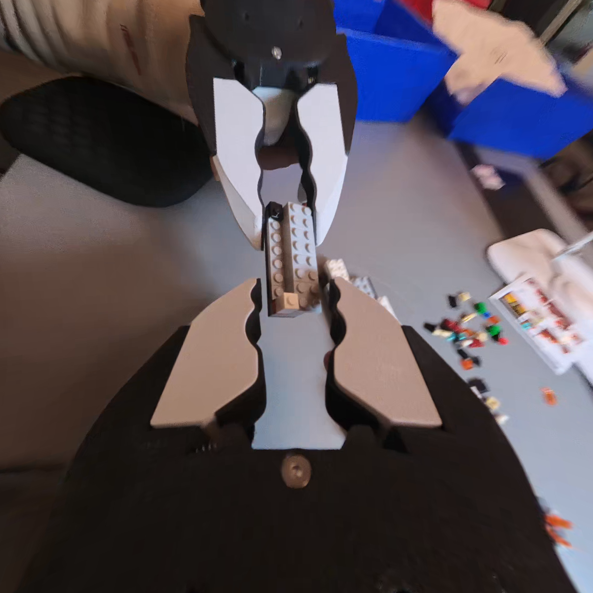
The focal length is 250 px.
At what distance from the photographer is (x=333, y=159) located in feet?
0.487

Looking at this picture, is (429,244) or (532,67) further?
(532,67)

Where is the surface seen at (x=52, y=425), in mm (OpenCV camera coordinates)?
(-143, 76, 146)

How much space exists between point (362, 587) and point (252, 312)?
0.256 ft

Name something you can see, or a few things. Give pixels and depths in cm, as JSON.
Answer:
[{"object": "assembly", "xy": [290, 256], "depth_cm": 13.3}]

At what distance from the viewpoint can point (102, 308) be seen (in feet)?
0.596

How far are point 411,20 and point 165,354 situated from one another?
619 millimetres

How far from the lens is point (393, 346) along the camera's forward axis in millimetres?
84

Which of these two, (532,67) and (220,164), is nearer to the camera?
(220,164)

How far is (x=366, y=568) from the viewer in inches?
1.51

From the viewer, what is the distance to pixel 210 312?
0.101m

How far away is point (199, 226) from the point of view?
235mm

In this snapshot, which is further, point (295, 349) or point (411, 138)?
point (411, 138)

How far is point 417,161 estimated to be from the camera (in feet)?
1.282

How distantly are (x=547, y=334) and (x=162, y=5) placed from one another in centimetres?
46.3

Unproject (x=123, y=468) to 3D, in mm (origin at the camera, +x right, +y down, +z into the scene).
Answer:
(-37, 37, 53)

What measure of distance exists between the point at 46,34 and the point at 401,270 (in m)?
0.395

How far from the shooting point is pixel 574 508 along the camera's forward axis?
0.643ft
